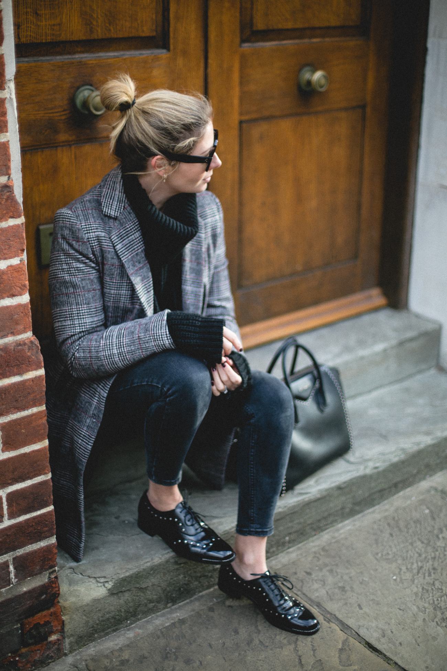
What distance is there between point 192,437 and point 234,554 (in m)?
0.40

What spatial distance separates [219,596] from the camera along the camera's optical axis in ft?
7.47

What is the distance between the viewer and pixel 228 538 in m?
2.36

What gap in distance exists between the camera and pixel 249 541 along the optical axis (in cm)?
218

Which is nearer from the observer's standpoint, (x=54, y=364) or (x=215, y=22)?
(x=54, y=364)

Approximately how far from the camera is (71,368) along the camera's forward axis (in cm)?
207

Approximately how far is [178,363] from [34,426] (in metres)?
0.44

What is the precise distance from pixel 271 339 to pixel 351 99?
1.06 metres

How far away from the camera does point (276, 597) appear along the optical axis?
2.15 metres

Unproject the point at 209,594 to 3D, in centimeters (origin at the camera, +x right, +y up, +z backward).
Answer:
(-4, -80, -229)

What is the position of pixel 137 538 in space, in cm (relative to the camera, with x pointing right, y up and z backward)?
(-27, -63, -230)

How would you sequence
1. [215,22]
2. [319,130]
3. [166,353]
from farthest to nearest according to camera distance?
[319,130]
[215,22]
[166,353]

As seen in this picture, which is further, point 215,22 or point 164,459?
point 215,22

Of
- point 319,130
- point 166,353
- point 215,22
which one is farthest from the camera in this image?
point 319,130

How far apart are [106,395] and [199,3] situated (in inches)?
55.4

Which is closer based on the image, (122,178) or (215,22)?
(122,178)

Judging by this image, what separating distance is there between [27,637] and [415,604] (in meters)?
1.15

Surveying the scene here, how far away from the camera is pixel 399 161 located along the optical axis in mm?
3283

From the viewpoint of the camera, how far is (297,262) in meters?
3.20

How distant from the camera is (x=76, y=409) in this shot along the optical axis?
211 centimetres

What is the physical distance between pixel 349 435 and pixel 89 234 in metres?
1.24

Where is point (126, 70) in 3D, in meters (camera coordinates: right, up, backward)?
(-0.32, 0.88, -2.45)

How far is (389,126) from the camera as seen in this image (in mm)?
3254
